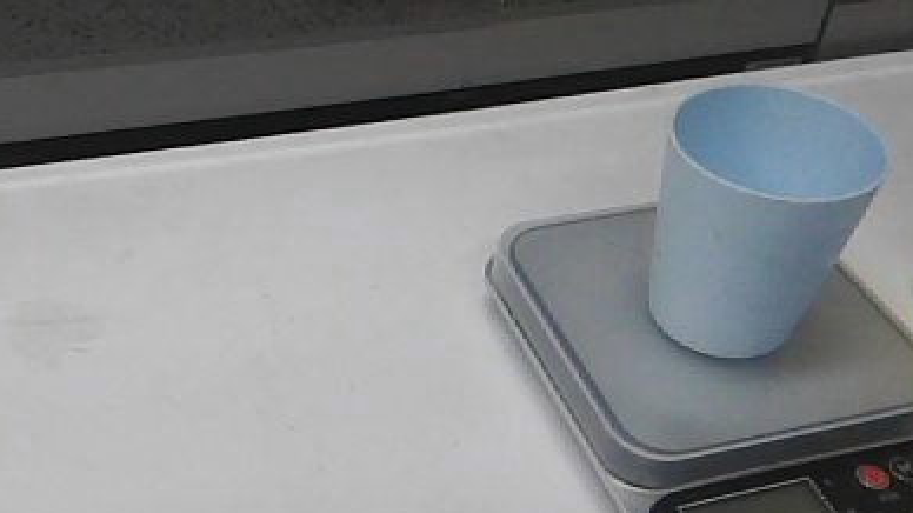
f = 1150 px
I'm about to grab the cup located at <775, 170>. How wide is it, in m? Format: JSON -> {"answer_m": 0.063}
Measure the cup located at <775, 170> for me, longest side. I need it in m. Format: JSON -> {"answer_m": 0.100}
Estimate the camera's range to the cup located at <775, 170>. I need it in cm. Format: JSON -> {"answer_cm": 44.3}
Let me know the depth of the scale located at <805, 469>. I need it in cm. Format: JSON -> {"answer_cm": 43.0}
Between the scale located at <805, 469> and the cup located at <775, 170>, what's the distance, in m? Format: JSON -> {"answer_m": 0.114}
